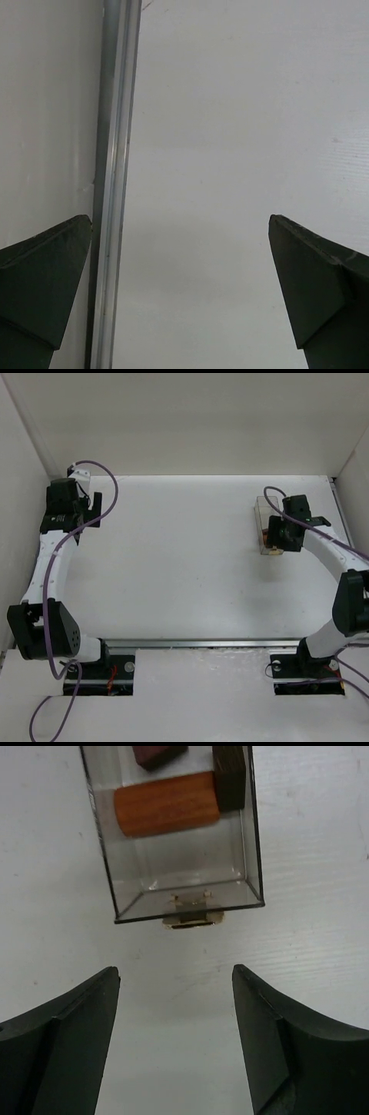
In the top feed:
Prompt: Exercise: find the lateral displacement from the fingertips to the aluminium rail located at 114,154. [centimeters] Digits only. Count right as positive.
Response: -10.1

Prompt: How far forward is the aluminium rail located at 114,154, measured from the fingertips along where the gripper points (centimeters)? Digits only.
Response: 22.9

